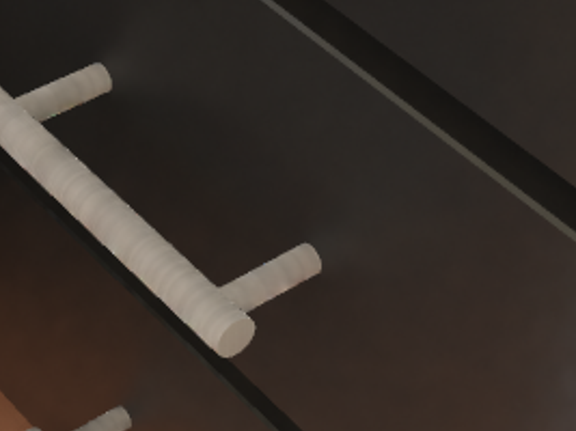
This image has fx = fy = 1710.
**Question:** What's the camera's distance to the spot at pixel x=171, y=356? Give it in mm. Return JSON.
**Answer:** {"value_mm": 496}

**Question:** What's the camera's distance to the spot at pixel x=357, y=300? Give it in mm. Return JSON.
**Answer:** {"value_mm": 396}

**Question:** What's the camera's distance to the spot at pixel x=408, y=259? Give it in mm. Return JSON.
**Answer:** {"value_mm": 371}

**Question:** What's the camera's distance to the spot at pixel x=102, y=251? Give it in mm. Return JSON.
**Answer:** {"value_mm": 512}

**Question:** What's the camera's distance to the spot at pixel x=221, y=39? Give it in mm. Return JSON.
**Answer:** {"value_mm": 397}

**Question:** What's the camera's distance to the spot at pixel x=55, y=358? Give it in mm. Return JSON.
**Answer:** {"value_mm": 574}

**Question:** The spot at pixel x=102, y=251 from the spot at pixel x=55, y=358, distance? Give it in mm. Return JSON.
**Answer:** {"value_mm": 76}

